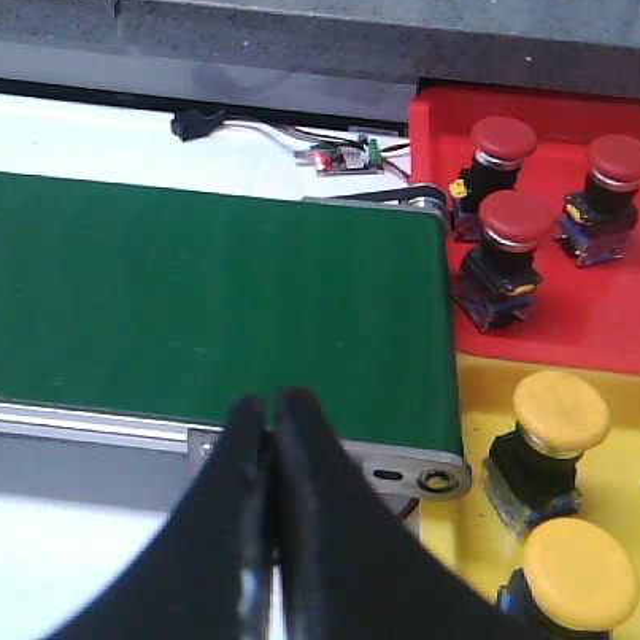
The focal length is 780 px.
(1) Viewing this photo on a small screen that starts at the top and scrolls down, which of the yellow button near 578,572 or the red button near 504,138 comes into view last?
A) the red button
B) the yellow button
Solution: B
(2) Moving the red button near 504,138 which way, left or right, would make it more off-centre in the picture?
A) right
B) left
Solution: A
